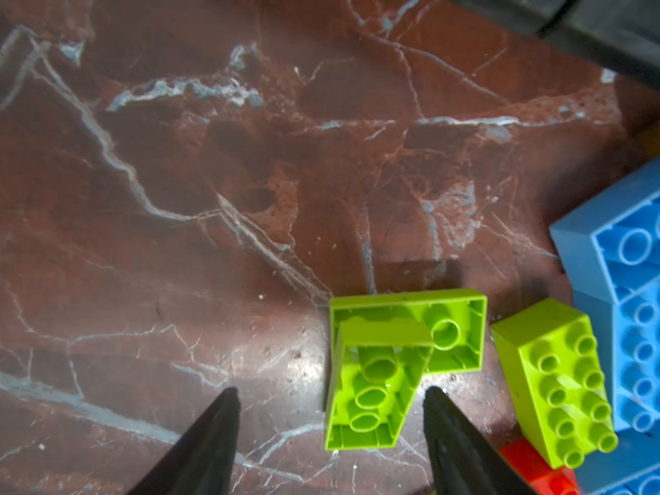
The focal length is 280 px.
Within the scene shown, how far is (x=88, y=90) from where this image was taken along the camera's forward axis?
9.9 centimetres

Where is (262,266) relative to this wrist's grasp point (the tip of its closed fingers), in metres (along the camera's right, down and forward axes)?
(-0.029, -0.043, 0.021)

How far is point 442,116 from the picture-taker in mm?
111

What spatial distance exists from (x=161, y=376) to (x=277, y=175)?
0.317 feet

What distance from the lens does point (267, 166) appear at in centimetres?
10.9

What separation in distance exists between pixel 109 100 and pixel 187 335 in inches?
3.51

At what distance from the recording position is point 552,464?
125 mm

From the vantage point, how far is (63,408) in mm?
122

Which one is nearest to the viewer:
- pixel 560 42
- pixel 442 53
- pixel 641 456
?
pixel 560 42

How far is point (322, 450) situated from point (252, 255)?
0.317 ft

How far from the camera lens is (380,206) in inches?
4.55

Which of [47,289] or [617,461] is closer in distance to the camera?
[47,289]

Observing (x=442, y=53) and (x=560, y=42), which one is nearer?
(x=560, y=42)

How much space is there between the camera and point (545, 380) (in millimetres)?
117

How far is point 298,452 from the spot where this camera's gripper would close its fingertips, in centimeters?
6.1

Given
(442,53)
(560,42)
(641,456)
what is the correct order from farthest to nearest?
1. (641,456)
2. (442,53)
3. (560,42)

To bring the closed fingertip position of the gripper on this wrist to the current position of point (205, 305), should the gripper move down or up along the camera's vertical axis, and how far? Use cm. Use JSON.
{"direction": "up", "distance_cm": 2.7}

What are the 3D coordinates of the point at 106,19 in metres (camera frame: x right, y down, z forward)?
(-0.077, -0.074, 0.096)

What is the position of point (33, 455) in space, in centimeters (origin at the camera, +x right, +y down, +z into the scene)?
(-13.2, 8.7, 12.5)

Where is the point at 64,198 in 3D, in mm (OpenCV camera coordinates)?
(-100, -17, 106)

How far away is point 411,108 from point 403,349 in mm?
86

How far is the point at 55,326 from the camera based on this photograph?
0.376 feet

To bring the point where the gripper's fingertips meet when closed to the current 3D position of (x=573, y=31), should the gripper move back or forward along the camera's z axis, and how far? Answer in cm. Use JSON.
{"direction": "back", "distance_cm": 1.7}

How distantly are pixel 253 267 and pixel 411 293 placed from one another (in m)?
0.067

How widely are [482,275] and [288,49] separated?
4.67 inches

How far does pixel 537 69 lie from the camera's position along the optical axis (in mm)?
110
